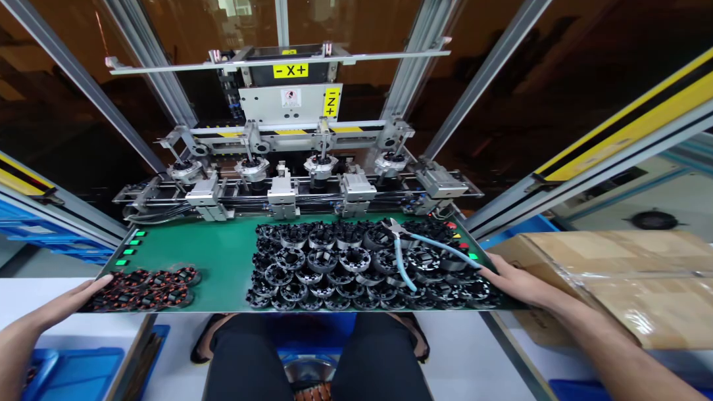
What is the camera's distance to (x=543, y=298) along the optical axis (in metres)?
0.466

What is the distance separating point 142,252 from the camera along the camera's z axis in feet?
1.305

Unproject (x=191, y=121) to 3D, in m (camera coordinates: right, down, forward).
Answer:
(-0.811, -0.535, 0.885)

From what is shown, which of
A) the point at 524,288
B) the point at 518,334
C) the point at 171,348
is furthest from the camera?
the point at 171,348

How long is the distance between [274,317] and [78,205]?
1.035m

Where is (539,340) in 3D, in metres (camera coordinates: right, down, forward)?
(0.358, 0.388, 0.541)

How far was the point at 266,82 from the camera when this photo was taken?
49.6 cm

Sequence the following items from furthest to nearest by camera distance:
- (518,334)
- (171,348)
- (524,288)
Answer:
1. (171,348)
2. (518,334)
3. (524,288)

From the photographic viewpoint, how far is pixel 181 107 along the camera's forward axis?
2.715 feet

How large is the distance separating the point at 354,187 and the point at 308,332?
99.7 cm

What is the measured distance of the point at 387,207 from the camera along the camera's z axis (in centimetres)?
67.2

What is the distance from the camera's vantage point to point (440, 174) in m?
0.564

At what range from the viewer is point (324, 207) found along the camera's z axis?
2.046 feet

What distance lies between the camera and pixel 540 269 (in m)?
0.544

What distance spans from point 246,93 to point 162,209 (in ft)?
1.602

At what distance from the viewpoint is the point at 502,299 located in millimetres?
478

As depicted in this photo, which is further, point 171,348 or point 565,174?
point 171,348

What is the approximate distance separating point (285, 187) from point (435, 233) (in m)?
0.319

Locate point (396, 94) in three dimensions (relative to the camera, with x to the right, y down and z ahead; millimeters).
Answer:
(153, -634, 1114)

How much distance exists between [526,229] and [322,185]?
1202 millimetres

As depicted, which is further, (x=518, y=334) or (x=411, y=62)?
(x=411, y=62)

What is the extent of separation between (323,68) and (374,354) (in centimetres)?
88.2
